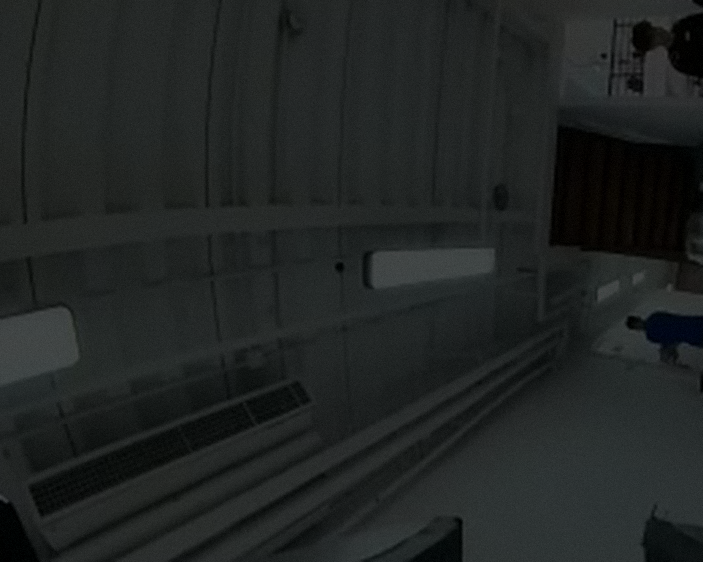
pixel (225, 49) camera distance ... 180 cm.
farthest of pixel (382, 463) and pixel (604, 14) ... Pixel (604, 14).
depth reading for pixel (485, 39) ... 292 cm.
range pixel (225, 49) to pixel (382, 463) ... 218 cm.
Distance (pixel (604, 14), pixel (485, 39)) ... 120 cm.
